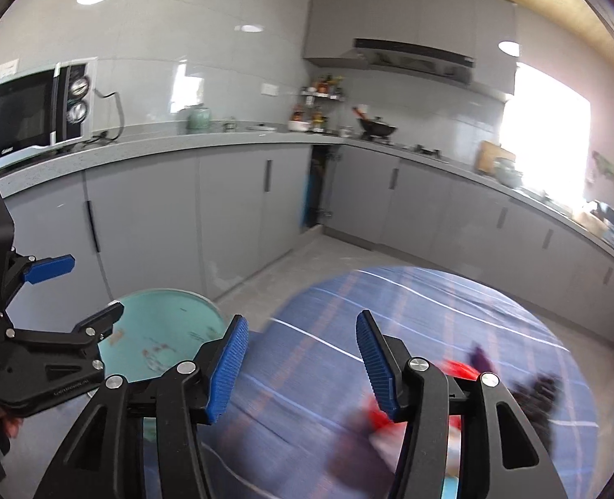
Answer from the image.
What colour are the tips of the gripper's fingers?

Blue

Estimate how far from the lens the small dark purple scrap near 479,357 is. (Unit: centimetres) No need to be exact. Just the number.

28

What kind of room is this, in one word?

Kitchen

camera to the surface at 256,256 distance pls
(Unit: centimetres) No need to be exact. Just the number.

130

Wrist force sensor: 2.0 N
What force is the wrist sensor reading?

The wrist force sensor reads 2.0 N.

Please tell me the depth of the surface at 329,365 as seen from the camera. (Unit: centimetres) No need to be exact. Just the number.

26

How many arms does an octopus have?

An octopus has eight arms.

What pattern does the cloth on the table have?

It has light stripes and lines on a blue background.

